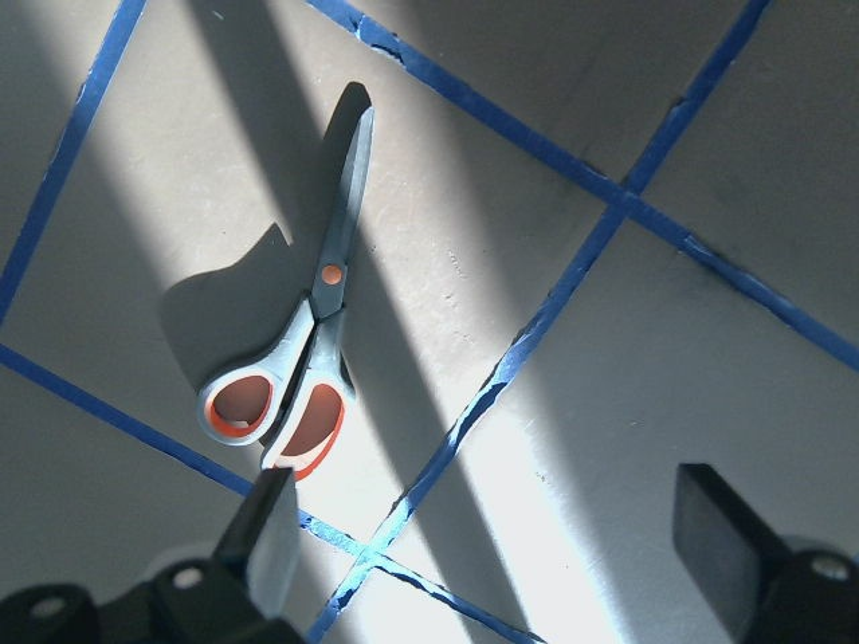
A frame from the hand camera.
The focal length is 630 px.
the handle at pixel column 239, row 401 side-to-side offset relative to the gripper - 12.0 centimeters to the left
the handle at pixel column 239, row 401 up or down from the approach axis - down
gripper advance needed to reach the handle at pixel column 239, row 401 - 16.2 centimeters
